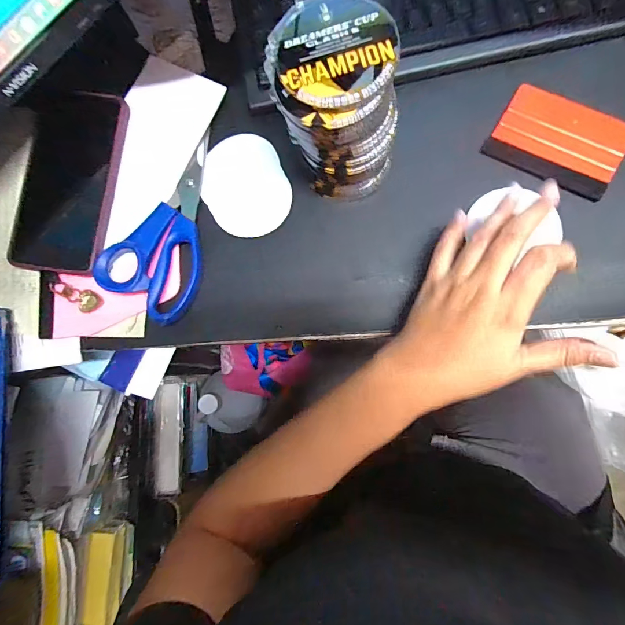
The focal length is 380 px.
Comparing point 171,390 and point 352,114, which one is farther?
point 171,390

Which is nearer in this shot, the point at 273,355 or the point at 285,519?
the point at 285,519

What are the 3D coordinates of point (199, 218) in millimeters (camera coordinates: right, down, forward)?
(-103, -86, 342)

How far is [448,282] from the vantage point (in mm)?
264

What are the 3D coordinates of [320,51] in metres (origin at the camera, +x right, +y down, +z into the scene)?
(0.005, -0.162, 0.234)

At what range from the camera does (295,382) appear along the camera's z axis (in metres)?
0.783

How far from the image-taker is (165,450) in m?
0.776

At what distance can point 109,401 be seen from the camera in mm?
523

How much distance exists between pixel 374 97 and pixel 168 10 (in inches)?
12.24

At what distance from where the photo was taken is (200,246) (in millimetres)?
337

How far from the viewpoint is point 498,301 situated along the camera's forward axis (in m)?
0.235

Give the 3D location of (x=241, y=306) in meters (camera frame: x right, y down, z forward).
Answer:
(-0.064, -0.005, 0.339)

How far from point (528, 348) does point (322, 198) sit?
20.4 cm

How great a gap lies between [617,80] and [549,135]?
7.5 cm

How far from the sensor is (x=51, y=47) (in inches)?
11.49

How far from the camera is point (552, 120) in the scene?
319 millimetres

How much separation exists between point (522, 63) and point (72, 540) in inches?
30.54

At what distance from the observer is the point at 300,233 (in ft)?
1.114

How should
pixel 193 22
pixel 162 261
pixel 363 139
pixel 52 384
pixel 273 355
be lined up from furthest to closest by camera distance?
pixel 273 355 > pixel 52 384 > pixel 193 22 > pixel 162 261 > pixel 363 139

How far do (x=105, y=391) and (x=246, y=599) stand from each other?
0.368 m

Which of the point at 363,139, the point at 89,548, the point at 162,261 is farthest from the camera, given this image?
the point at 89,548

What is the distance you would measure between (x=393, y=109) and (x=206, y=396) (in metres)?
0.643

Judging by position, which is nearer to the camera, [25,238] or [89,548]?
[25,238]
